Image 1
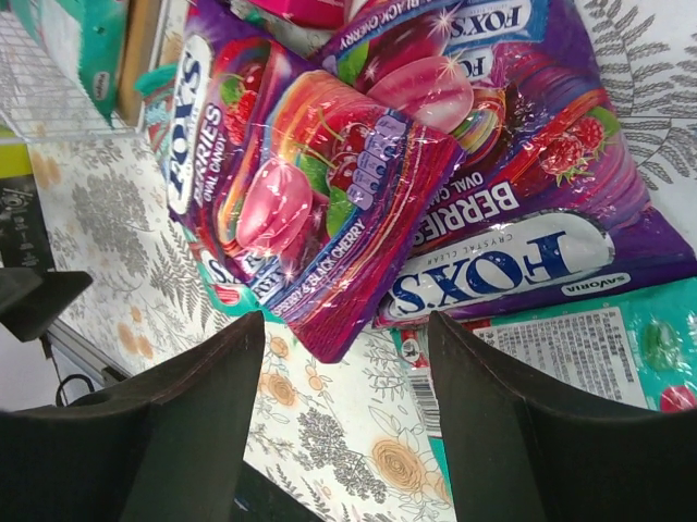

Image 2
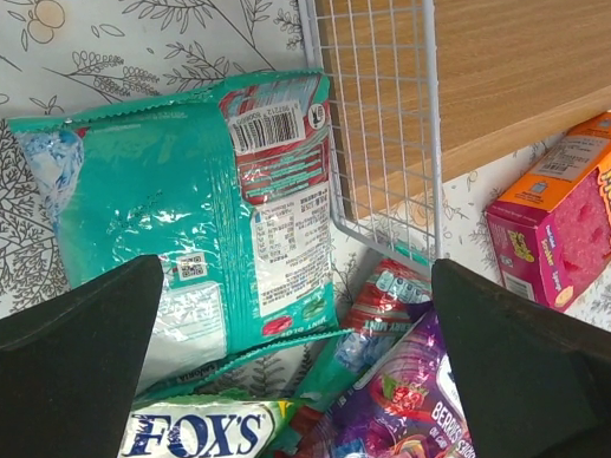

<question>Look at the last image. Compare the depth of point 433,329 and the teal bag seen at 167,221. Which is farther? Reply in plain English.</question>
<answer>Of point 433,329 and the teal bag seen at 167,221, the one farther from the camera is point 433,329.</answer>
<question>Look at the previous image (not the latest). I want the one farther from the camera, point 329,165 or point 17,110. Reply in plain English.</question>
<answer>For point 329,165 versus point 17,110, the deeper object is point 17,110.</answer>
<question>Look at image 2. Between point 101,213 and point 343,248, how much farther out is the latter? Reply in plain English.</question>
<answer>How much farther point 343,248 is than point 101,213 from the camera: 0.102 m.</answer>
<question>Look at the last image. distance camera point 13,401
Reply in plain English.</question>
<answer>Seen from the camera, point 13,401 lies at a depth of 0.074 m.</answer>
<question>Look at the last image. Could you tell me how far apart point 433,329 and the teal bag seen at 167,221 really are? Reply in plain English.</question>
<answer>Taking depth into account, point 433,329 and the teal bag seen at 167,221 are 0.162 m apart.</answer>
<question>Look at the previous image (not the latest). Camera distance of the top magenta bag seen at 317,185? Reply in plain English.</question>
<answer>The depth of the top magenta bag seen at 317,185 is 0.182 m.</answer>
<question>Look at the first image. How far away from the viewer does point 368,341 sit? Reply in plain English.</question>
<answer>The camera is separated from point 368,341 by 0.262 m.</answer>
